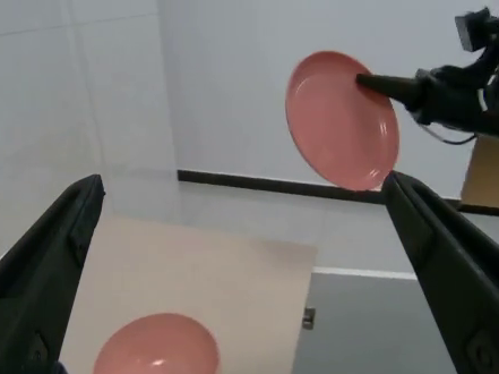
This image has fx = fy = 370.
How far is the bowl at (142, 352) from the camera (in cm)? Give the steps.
Real size ≈ 14.2 cm
Edges: (99, 353), (217, 351)
Apparent size = √((217 − 99)² + (353 − 351)²) = 118 px
Depth = focal length × real size ÷ apparent size = 370 × 14.2 ÷ 118 = 44.5 cm
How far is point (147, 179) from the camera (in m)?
1.220
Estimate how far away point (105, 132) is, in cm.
95.8
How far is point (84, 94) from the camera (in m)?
0.857
